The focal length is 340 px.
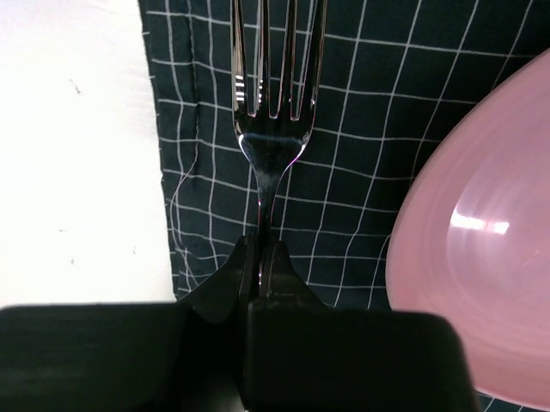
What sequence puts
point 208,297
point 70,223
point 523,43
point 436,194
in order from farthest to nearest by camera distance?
1. point 70,223
2. point 436,194
3. point 523,43
4. point 208,297

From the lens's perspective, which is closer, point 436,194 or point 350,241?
point 436,194

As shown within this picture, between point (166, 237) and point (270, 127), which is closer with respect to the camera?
point (270, 127)

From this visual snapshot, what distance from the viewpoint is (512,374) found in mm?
179

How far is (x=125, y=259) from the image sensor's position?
0.21m

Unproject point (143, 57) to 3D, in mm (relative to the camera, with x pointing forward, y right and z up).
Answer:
(139, -55, 63)

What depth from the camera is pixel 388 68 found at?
0.12 metres

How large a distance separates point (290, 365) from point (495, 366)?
0.20 m

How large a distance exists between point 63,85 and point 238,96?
0.313 feet

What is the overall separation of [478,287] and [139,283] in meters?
0.20

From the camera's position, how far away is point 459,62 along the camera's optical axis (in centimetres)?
11.4

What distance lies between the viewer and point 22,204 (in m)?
0.20

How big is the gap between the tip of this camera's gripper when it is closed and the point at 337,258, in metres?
0.04

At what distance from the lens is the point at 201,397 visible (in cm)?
5.3

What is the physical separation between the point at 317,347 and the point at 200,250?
0.510 feet

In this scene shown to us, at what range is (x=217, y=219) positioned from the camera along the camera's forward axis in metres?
0.17

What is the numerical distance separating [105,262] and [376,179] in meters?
0.17

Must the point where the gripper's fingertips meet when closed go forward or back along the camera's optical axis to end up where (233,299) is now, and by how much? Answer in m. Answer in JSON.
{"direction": "back", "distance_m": 0.067}

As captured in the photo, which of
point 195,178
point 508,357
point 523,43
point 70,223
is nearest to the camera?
point 523,43

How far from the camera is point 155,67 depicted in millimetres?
134

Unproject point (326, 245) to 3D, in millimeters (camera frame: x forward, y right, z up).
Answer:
(163, 25, -17)

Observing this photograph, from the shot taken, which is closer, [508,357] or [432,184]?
[432,184]

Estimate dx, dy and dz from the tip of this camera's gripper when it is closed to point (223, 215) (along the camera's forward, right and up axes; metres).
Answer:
(0.014, -0.019, 0.013)

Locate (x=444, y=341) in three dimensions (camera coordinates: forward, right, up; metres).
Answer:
(0.032, 0.016, -0.013)

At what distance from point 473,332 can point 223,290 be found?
0.16 metres

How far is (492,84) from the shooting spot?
0.12 m

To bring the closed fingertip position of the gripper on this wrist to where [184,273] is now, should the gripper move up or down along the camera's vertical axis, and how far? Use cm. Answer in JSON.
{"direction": "down", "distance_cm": 2.0}
